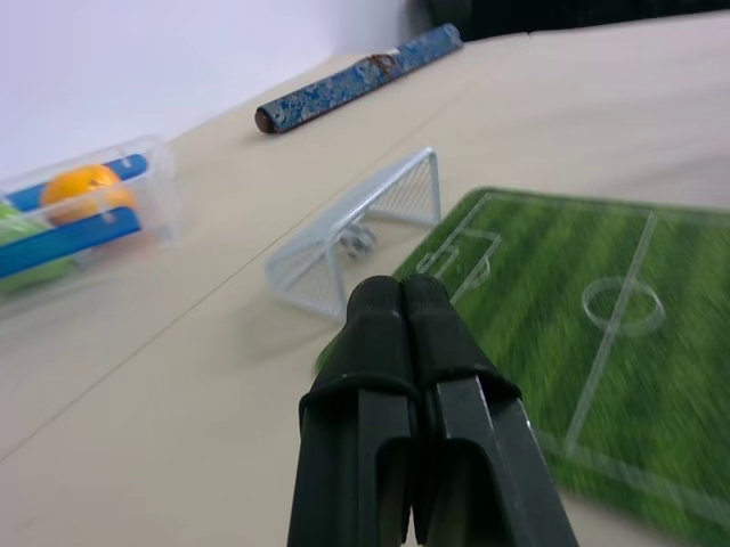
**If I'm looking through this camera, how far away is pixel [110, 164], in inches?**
That's 17.5 in.

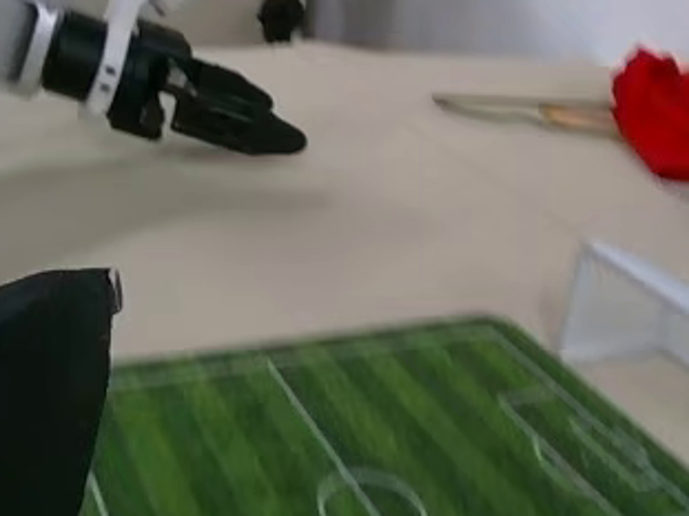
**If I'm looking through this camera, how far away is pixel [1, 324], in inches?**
That's 3.0 in.

